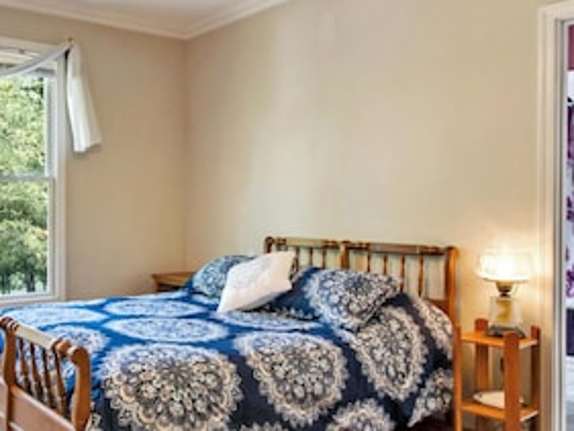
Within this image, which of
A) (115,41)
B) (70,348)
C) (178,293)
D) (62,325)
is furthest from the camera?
(115,41)

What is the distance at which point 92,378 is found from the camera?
2159 millimetres

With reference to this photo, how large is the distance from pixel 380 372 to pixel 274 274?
84cm

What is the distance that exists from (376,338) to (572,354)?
2.58 m

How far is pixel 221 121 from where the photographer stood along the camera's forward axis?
5.18 metres

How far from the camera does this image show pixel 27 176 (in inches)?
179

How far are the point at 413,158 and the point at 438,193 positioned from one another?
0.87 feet

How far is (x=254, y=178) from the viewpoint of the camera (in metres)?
4.92

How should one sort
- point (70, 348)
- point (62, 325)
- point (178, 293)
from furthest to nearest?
point (178, 293)
point (62, 325)
point (70, 348)

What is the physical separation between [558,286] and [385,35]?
176cm

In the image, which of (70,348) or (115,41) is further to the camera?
(115,41)

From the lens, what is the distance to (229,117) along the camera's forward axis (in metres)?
5.11

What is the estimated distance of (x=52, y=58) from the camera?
4.57m

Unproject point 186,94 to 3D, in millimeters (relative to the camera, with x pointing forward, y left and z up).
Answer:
(5516, 904, 1062)

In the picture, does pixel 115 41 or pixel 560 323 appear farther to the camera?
pixel 115 41

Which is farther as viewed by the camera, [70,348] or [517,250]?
[517,250]

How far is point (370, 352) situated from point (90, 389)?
146 centimetres

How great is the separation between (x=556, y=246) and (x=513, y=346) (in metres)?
0.55

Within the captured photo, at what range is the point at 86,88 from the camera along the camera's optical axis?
4751mm

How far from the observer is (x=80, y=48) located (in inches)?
189

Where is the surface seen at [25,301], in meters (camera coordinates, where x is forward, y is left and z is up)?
(4.50, 1.99, -0.65)

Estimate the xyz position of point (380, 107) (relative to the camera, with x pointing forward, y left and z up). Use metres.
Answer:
(4.08, -0.55, 0.66)

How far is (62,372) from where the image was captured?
2.25 metres
